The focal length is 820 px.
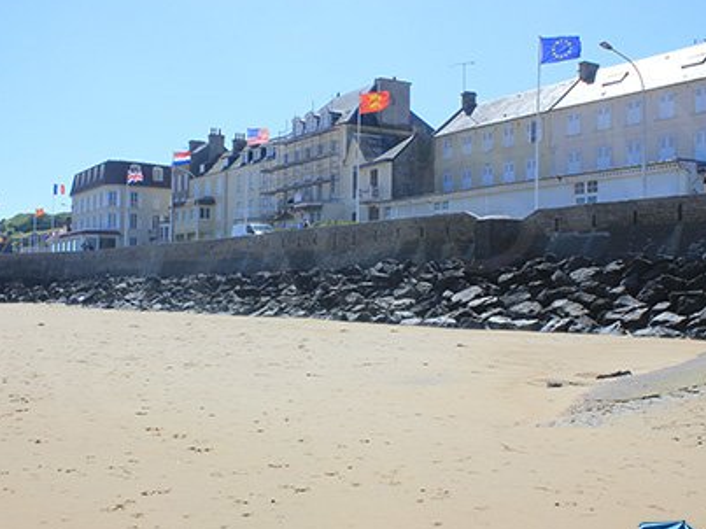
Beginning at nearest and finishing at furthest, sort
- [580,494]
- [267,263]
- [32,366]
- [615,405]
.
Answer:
[580,494]
[615,405]
[32,366]
[267,263]

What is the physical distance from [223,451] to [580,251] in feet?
61.8

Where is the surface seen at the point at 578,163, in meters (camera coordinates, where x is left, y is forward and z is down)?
(-11.89, 43.32, -5.30)

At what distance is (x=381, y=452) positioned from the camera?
6.88 metres

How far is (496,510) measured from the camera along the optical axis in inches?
204

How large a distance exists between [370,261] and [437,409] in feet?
73.7

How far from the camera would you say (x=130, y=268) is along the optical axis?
50.3 meters

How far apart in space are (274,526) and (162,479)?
146 cm

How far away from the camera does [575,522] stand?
4.86 meters

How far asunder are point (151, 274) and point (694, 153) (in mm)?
29649

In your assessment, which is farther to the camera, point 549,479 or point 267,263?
point 267,263

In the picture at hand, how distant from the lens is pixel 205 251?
43.5 metres

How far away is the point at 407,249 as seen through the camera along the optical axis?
29947 mm

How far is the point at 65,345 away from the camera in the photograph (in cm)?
1685

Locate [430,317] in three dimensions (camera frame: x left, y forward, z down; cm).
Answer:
(-210, 2238, 146)

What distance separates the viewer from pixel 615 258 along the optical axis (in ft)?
74.5

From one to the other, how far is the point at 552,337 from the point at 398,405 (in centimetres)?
877

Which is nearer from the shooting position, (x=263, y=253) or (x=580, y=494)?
(x=580, y=494)

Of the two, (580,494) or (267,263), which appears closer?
(580,494)

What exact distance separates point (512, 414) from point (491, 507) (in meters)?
3.45

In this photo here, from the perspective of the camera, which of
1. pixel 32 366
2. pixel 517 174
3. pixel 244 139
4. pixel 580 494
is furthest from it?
pixel 244 139

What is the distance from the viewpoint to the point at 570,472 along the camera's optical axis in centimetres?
601

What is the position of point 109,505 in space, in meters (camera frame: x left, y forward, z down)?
(1.61, 5.41, 1.59)
